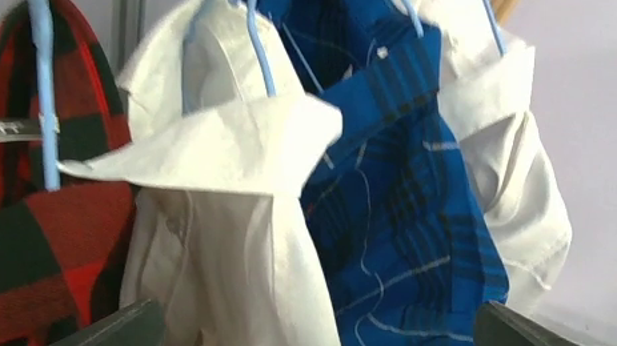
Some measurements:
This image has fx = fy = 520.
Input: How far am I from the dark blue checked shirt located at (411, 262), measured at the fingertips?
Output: 19.8 cm
